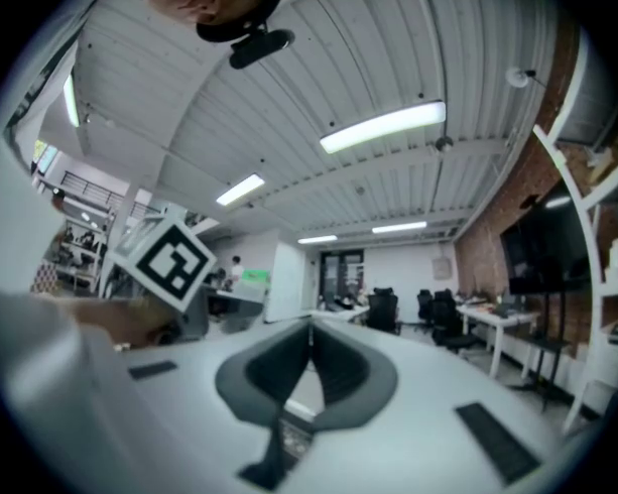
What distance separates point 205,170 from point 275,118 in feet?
5.576

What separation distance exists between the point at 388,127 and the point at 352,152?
2.664 feet

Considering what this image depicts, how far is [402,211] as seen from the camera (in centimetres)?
307.6

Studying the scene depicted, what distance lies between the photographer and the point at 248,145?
1.791m

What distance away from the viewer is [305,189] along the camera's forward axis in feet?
7.986

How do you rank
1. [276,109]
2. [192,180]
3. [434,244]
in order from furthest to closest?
[434,244] > [192,180] > [276,109]

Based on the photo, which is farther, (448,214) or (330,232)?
(330,232)

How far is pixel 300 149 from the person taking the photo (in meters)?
1.857

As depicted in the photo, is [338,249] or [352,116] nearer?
[352,116]

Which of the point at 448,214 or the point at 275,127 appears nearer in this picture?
the point at 275,127

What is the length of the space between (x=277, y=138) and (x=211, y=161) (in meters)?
1.262

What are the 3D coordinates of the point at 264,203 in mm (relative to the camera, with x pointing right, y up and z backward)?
(-921, 912, -3003)

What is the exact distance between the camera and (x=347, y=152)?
72.21 inches

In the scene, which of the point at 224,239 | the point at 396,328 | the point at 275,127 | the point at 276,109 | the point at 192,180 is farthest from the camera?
the point at 224,239

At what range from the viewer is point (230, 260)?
212.38 inches

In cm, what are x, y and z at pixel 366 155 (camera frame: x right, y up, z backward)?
(79.5, 126.5, -183.4)

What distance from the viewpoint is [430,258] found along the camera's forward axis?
3903 millimetres

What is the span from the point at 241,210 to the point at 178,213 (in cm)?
530.2

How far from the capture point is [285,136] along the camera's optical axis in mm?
1660

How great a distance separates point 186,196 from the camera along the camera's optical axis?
304.1cm

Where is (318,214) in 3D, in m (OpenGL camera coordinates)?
(0.224, 0.809, -3.666)

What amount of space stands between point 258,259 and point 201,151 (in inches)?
131.01

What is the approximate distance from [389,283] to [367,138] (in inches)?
171.22
